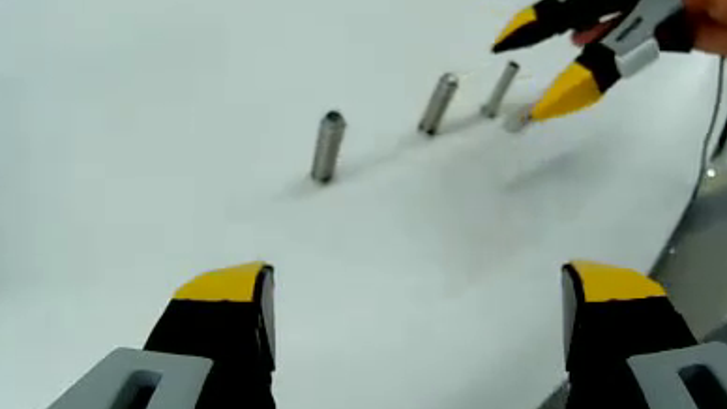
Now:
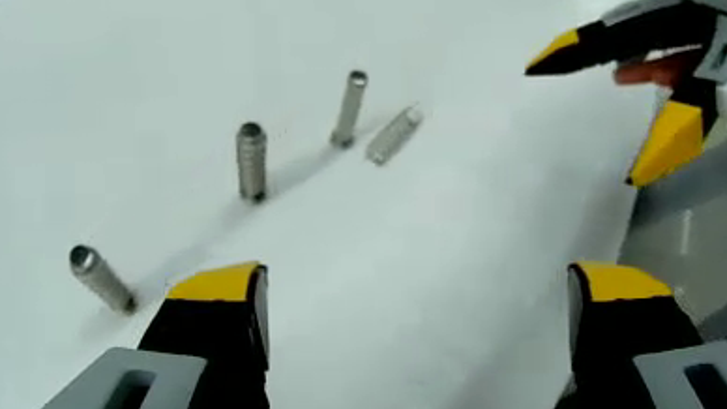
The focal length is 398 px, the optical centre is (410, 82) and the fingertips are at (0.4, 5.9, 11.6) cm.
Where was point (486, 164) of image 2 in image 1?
[550, 164]
